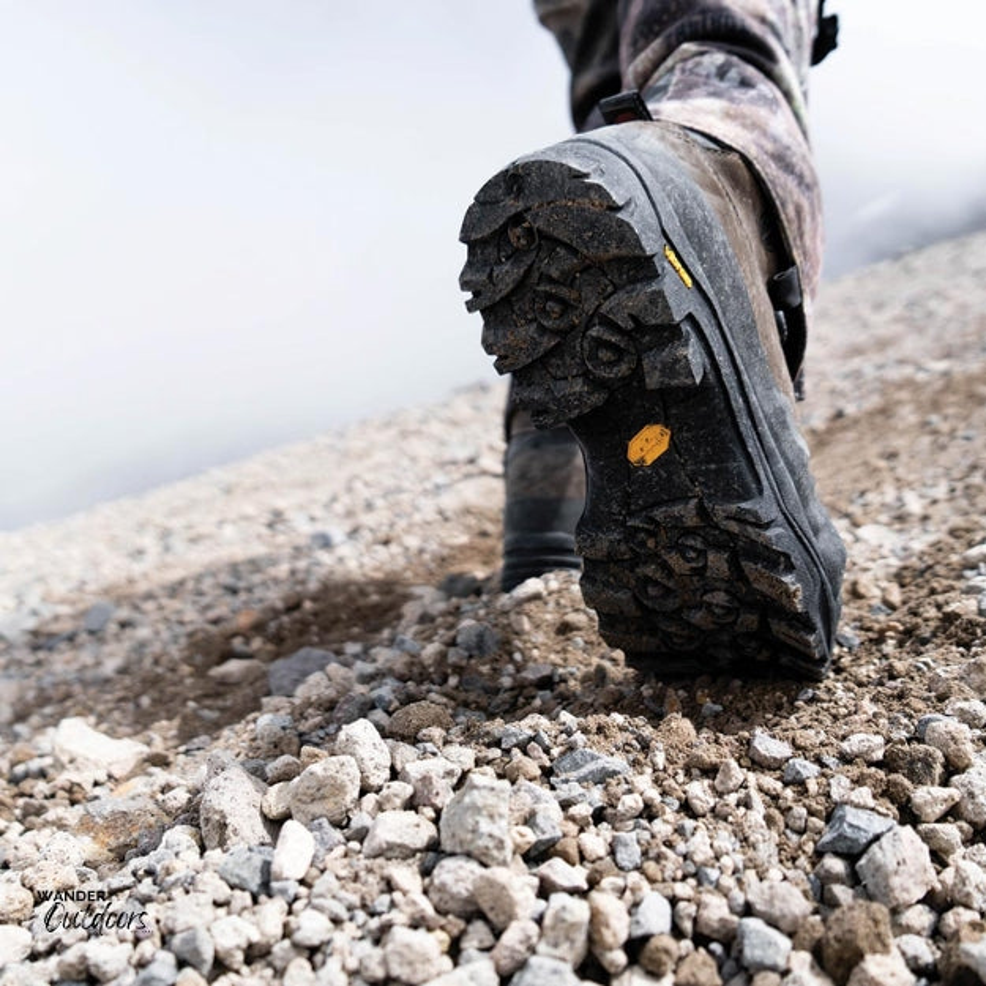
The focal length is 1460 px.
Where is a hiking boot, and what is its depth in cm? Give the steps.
Location: (664, 392)
Opposite edges: (579, 141), (754, 671)
Span in pixels = √((754 - 579)² + (671 - 141)²) = 558 px
Actual span ≈ 26.5 cm
Distance = focal length × actual span / span in pixels = 1460 × 26.5 / 558 = 69.3 cm
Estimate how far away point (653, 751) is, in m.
0.676
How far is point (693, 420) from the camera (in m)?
0.686
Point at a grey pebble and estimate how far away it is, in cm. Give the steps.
Location: (852, 830)
Opposite edges: (816, 846), (892, 819)
Span in pixels = √((892 - 816)² + (846 - 819)²) = 81 px
Actual span ≈ 3.4 cm
Distance = focal length × actual span / span in pixels = 1460 × 3.4 / 81 = 61.3 cm
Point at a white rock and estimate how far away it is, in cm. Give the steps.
Location: (95, 750)
Opposite edges: (52, 737), (142, 759)
Span in pixels = √((142 - 52)² + (759 - 737)²) = 93 px
Actual span ≈ 5.5 cm
Distance = focal length × actual span / span in pixels = 1460 × 5.5 / 93 = 86.3 cm
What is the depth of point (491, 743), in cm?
69.4
